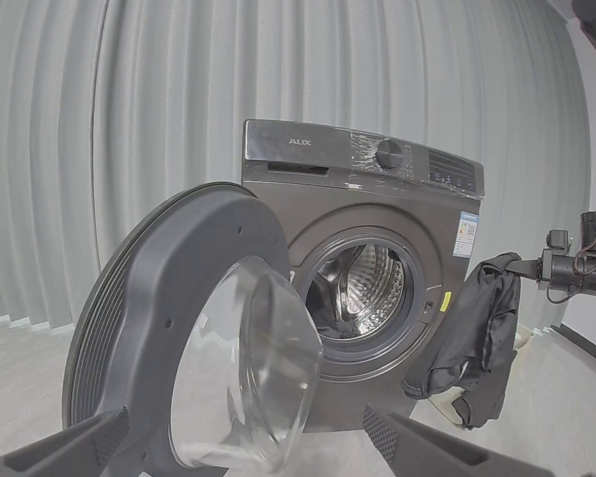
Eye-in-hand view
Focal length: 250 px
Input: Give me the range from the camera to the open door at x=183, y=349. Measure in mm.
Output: 179
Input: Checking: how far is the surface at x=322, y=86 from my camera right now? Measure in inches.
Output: 40.0
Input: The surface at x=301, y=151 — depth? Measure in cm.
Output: 49.9
